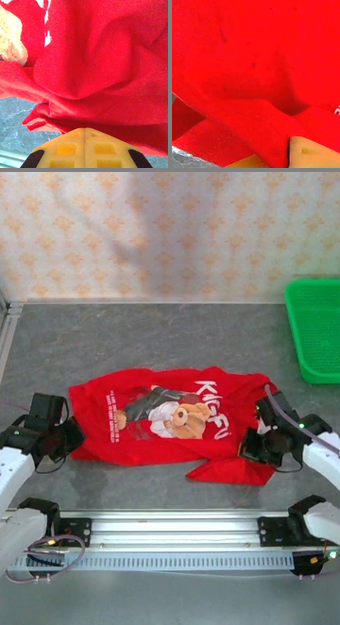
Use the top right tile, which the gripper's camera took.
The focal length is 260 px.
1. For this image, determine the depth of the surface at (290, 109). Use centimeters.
Approx. 17.3 centimeters
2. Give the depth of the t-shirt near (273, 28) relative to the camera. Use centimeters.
Approx. 15.6 centimeters
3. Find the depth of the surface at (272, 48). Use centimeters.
Approx. 15.9 centimeters
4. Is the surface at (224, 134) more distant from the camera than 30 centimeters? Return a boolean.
False
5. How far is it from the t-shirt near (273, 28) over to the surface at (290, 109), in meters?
Approx. 0.054 meters
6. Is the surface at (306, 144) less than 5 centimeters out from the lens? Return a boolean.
False
